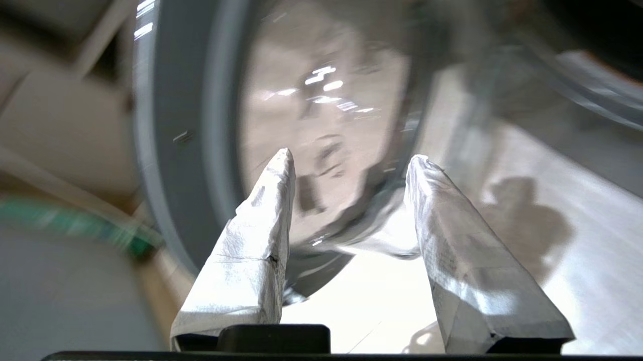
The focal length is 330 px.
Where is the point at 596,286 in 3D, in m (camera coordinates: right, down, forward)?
(0.585, 0.213, 0.694)

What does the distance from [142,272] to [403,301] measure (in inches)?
39.30

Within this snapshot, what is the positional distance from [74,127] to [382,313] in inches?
47.65

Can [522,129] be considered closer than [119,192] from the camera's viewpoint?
Yes

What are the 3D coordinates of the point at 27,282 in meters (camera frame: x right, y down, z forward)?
(-0.850, 0.277, 0.939)

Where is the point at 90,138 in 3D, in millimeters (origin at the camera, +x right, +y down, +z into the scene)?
(-859, -176, 1203)

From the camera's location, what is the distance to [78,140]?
1.19 m

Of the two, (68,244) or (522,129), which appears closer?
(522,129)

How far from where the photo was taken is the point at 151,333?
3.616 feet

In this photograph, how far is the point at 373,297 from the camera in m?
0.92

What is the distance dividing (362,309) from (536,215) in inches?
19.97

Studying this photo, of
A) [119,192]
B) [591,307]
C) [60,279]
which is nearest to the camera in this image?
[591,307]

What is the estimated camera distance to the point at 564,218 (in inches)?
29.26

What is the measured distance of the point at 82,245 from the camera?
1161mm

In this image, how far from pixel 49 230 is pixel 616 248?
1.61 meters

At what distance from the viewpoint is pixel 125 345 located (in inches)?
39.11

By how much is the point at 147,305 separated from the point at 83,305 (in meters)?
0.21

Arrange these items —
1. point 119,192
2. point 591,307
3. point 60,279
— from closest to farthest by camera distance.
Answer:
1. point 591,307
2. point 60,279
3. point 119,192

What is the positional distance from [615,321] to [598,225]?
196 millimetres

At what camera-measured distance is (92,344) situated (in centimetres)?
91.8

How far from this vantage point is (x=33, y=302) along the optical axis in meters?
0.91

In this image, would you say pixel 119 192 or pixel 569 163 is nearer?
pixel 569 163

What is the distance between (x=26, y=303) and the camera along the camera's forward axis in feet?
2.95
